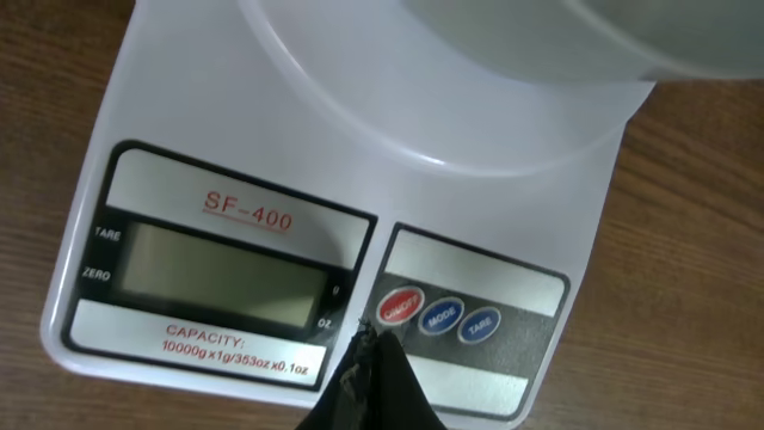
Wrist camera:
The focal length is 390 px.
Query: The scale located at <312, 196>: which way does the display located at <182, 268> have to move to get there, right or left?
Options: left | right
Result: right
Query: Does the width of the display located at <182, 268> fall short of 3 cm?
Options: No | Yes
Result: Yes
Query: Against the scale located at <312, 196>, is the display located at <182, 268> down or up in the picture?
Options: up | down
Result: down
